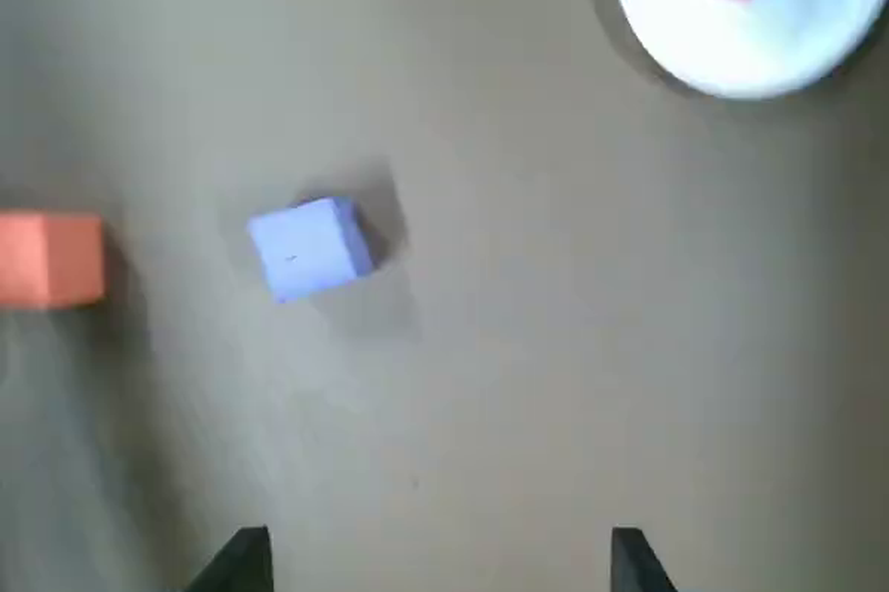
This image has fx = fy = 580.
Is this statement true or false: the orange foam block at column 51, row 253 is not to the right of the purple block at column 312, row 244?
true
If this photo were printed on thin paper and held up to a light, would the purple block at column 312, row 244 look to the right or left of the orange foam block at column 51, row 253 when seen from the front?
right
